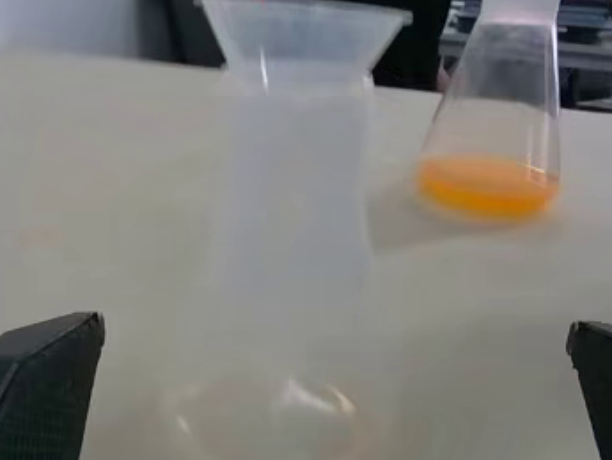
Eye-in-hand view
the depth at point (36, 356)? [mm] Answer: Looks like 75 millimetres.
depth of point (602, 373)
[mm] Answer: Maybe 93 millimetres.
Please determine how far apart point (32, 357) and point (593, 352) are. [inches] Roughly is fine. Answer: Best guess: 3 inches.
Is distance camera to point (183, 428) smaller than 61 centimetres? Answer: yes
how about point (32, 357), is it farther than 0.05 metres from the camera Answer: yes
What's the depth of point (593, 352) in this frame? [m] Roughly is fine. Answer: About 0.10 metres.
